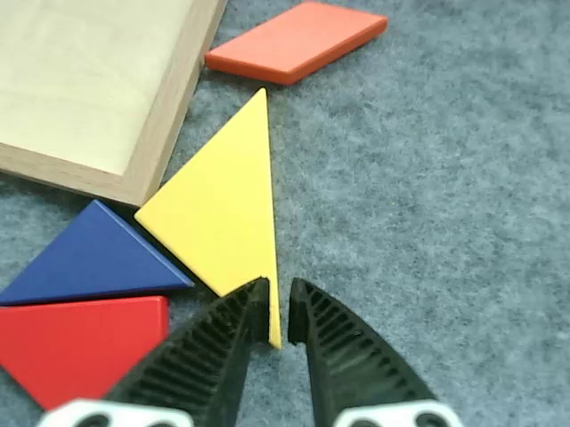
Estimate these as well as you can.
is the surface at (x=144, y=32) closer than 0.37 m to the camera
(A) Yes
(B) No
(A) Yes
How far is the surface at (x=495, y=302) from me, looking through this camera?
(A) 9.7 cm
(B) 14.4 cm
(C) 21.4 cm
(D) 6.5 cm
(B) 14.4 cm
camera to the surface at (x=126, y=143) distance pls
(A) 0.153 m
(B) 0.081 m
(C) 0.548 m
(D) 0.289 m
(A) 0.153 m
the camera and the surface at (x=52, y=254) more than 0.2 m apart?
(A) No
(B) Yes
(A) No
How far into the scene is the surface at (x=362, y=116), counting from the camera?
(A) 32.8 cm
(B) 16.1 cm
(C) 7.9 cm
(B) 16.1 cm
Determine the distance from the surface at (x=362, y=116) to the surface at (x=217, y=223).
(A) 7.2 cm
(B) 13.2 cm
(A) 7.2 cm
